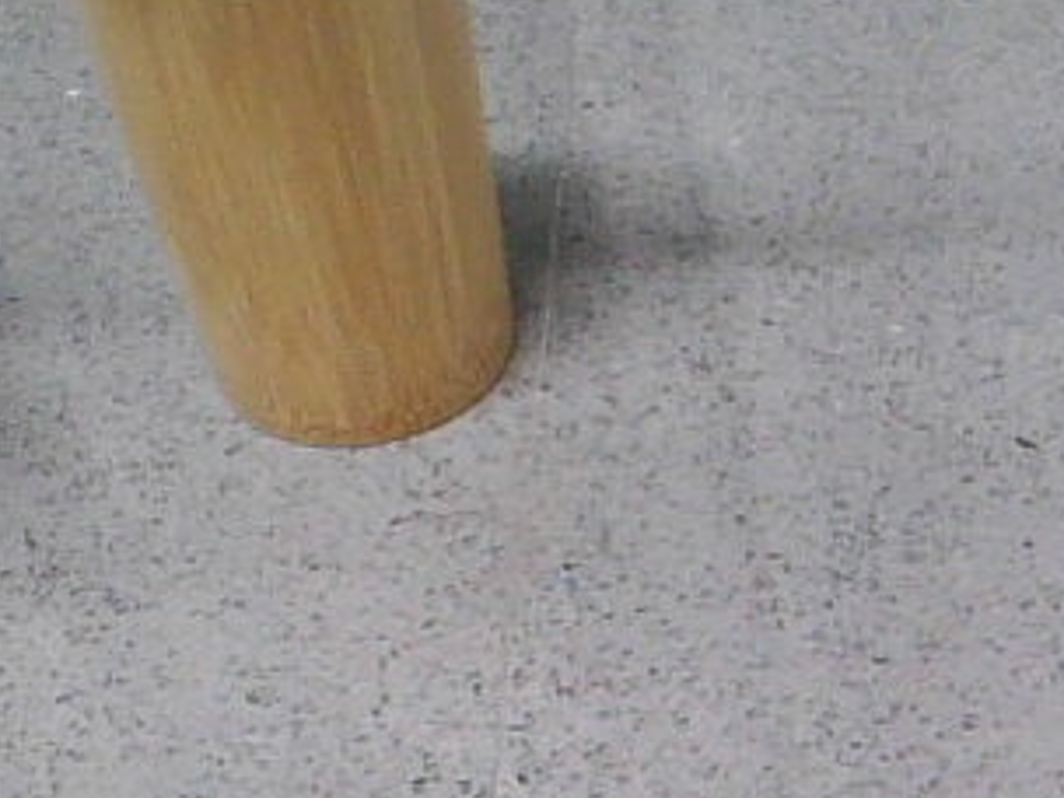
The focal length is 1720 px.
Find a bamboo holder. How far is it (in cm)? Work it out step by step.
Pixel: (285, 43)
Edge pixels: (134, 156), (480, 102)
Size in the image = √((480 − 134)² + (156 − 102)²) = 350 px
True size ≈ 7.6 cm
Distance from the camera = focal length × true size / size in the image = 1720 × 7.6 / 350 = 37.3 cm
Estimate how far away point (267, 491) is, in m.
0.425
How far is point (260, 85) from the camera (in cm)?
35.1
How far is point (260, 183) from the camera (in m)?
0.369
